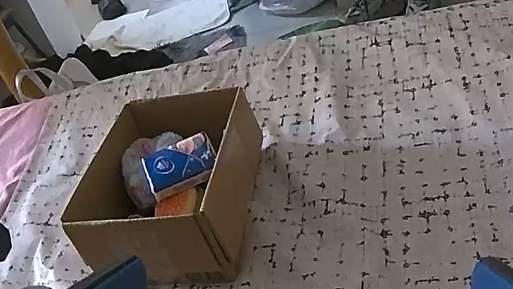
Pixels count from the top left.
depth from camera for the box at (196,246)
I'd estimate 0.427 m.
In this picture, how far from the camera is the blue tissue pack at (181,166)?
About 0.491 m from the camera.
